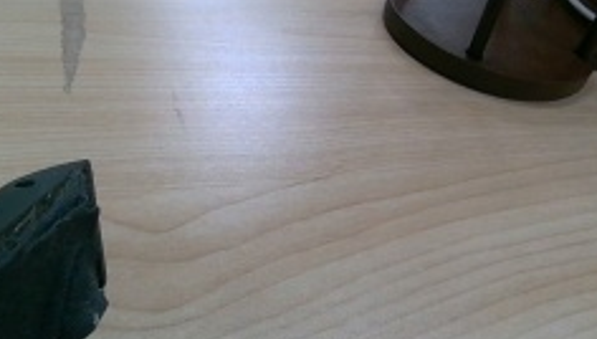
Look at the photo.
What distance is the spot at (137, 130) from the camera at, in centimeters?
18.3
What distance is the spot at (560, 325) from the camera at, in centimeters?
15.4
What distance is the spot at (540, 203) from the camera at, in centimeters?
19.2
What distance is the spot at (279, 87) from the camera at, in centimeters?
21.6
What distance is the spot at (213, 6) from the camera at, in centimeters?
25.4
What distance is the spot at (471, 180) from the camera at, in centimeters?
19.5
